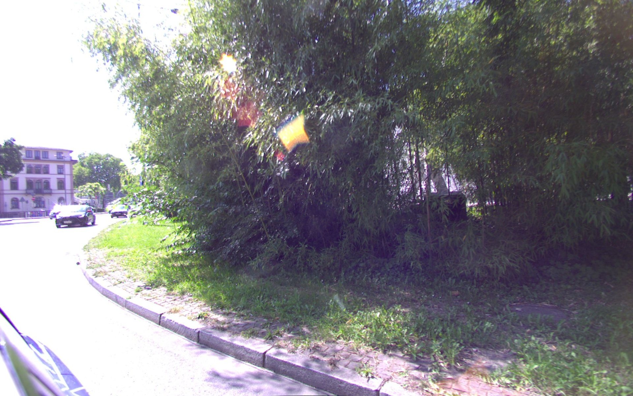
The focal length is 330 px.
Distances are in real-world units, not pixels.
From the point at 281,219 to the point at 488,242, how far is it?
143 inches

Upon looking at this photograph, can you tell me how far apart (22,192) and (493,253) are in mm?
101032

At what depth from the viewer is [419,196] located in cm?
467

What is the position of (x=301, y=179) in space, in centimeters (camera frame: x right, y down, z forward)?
(-17, -28, 540)

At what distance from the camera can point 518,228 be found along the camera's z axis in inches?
190

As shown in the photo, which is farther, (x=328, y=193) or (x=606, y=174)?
(x=328, y=193)

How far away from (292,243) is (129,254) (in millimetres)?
4824

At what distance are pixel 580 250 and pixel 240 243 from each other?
19.6 feet

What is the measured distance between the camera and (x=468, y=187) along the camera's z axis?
459 centimetres

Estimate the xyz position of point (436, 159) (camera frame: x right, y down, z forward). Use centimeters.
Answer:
(165, -48, 436)

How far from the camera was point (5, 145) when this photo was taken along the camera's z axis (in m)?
34.4

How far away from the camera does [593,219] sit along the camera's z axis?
4.12 m

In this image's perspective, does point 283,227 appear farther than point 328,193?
Yes

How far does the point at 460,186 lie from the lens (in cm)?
504

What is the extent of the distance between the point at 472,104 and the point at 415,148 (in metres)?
0.90

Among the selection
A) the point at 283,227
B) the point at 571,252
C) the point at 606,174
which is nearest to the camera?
the point at 606,174

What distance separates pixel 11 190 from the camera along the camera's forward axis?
249ft

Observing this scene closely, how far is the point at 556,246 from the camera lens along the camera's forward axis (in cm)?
477

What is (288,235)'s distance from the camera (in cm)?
594

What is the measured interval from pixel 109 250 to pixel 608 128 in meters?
11.3

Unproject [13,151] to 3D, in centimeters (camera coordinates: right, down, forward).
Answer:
(-3158, -463, 3478)

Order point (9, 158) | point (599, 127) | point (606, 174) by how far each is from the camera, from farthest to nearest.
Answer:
point (9, 158)
point (599, 127)
point (606, 174)

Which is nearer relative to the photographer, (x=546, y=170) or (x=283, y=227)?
(x=546, y=170)
